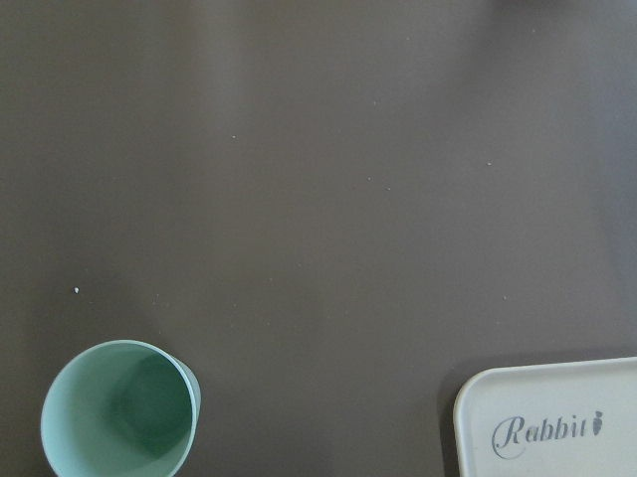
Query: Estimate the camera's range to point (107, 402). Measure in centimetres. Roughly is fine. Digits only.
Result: 30
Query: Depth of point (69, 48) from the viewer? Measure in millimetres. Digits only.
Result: 361
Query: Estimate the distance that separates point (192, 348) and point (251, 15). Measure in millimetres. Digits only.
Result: 272
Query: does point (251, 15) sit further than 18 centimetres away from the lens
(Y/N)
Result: Y
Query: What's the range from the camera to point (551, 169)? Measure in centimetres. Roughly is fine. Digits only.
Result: 38
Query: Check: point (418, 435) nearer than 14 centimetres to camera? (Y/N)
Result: N
